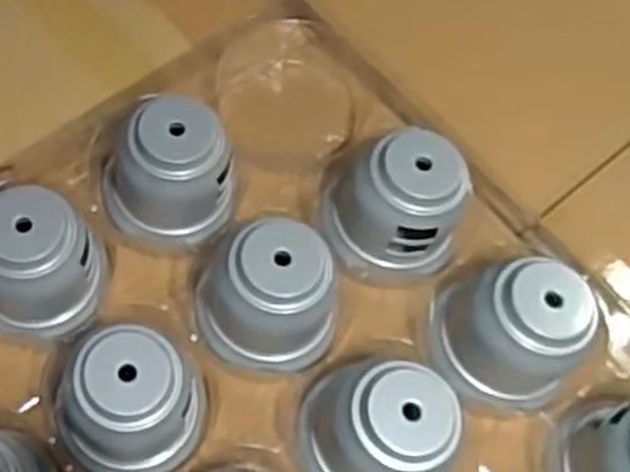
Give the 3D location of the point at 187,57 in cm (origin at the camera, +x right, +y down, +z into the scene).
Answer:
(-9.6, -13.2, 65.1)

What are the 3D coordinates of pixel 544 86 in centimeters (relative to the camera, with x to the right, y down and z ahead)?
(16.3, -11.1, 69.6)

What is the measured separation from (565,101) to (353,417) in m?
0.317

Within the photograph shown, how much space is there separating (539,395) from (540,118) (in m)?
0.205

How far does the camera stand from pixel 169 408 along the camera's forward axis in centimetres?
47.6

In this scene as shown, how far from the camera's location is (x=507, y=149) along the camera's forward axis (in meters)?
0.644

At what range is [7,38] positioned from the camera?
645 mm

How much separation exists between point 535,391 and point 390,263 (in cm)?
11.6

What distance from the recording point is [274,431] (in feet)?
1.815

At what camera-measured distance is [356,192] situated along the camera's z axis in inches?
22.69

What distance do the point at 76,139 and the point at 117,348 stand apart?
0.640ft

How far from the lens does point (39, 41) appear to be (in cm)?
64.5

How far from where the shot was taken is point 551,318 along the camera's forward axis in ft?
1.744

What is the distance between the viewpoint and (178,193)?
1.761 feet

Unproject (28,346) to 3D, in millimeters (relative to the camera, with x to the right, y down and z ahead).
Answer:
(-186, 71, 552)

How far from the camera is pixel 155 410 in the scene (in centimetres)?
47.0

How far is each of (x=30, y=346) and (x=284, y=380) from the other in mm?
163

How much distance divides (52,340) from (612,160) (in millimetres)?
406
